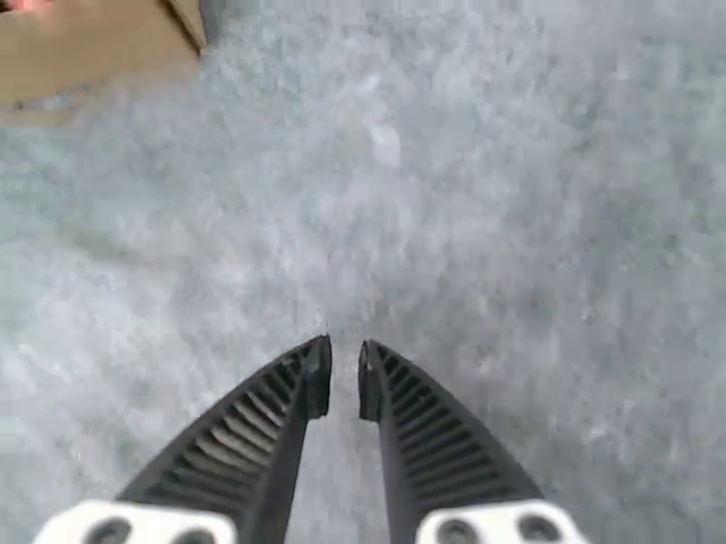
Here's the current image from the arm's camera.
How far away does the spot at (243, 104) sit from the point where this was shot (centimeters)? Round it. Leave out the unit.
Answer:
14
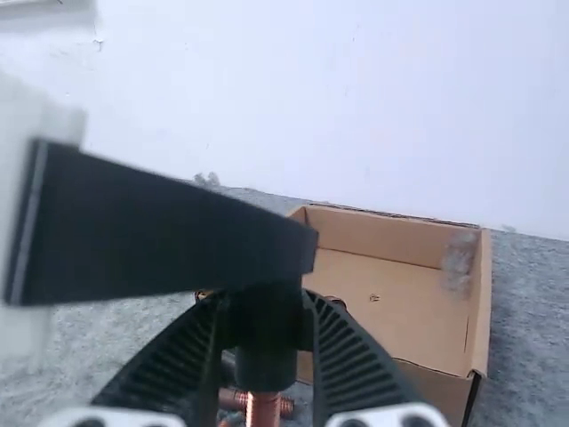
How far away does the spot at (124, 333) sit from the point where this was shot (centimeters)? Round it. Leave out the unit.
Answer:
25
